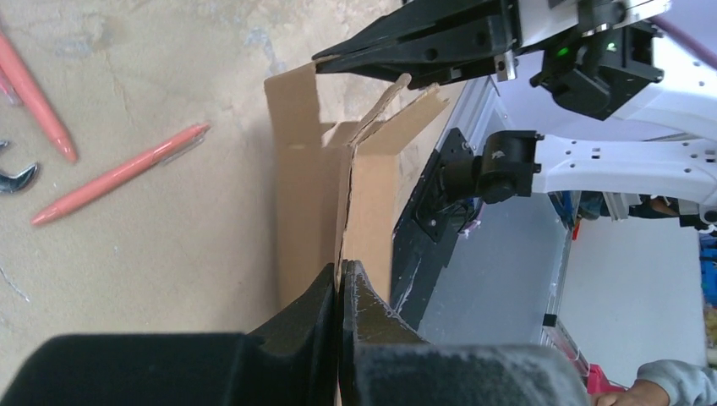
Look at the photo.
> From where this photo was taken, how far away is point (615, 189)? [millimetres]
437 millimetres
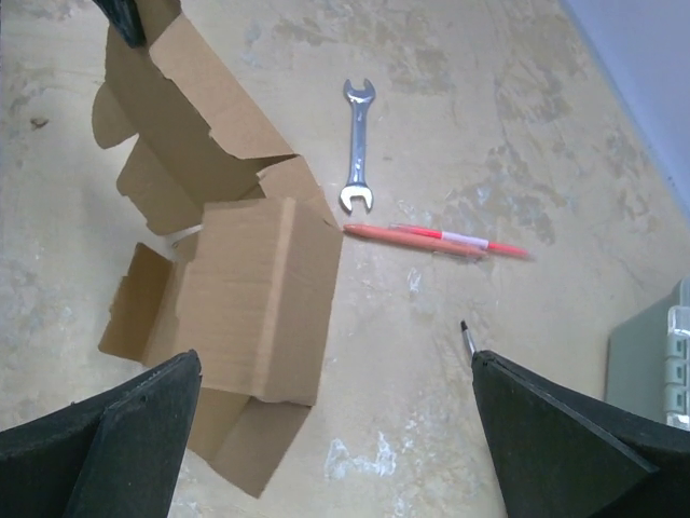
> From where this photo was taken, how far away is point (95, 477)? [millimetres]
83 millimetres
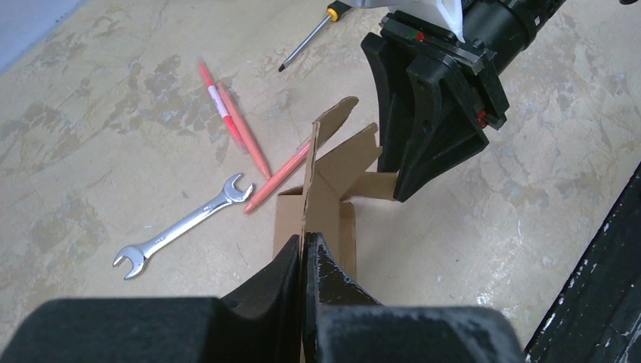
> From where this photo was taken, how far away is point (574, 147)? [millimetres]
352 millimetres
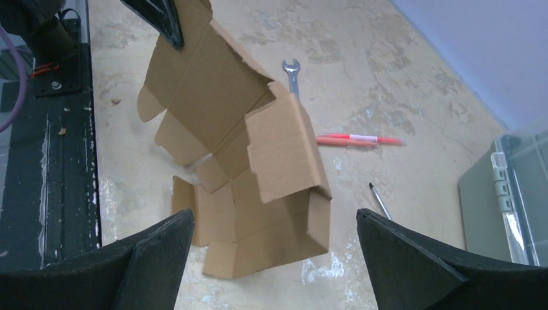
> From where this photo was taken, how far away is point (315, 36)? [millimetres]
615 millimetres
